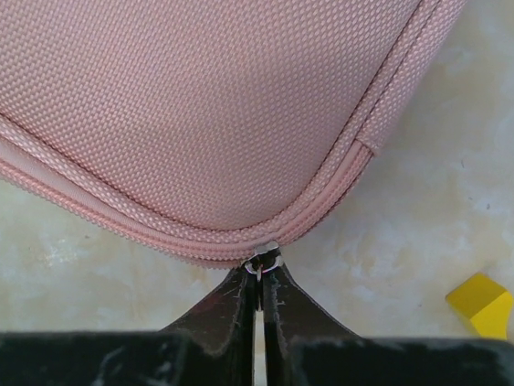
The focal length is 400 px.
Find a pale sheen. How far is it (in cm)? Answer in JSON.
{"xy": [508, 187], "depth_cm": 21.3}
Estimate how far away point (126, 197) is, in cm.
10.2
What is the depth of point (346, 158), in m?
0.111
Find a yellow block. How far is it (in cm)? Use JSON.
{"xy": [479, 301], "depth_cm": 20.6}
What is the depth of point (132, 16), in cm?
8.9
